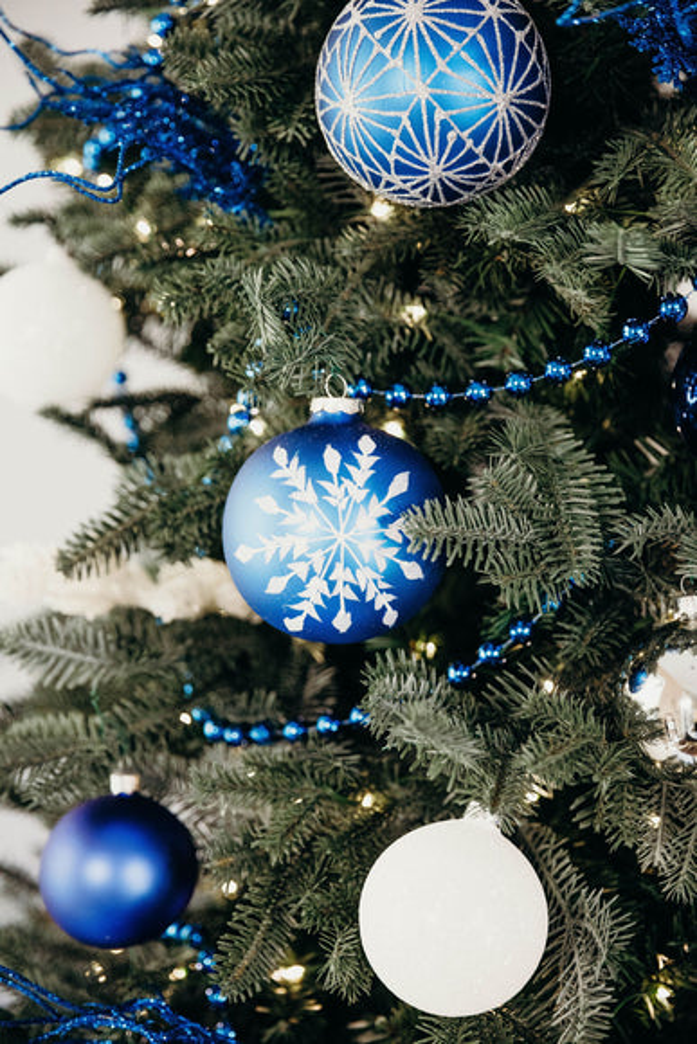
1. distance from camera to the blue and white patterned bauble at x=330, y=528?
~18.4 in
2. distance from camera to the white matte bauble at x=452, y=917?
~17.1 in
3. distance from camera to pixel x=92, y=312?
~24.5 in
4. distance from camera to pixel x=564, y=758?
~17.9 in
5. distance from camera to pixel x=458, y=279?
~21.6 in
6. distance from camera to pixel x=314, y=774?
~21.4 in
